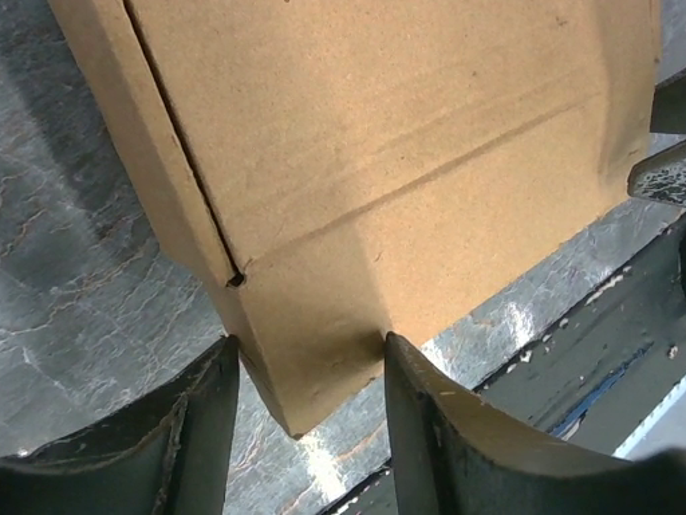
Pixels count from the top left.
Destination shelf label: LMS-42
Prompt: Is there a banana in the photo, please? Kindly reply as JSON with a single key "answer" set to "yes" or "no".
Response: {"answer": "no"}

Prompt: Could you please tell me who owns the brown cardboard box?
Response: I'm sorry, but the photo doesn't show who owns the box.

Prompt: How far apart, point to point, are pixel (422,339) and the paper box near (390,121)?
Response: 65mm

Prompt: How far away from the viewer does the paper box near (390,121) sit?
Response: 133mm

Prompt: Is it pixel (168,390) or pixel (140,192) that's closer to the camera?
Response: pixel (168,390)

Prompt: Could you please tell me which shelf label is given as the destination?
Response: The destination shelf label is LMS-42.

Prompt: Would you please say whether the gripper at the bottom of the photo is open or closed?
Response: Open, with its fingers apart.

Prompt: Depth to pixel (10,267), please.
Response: 138mm

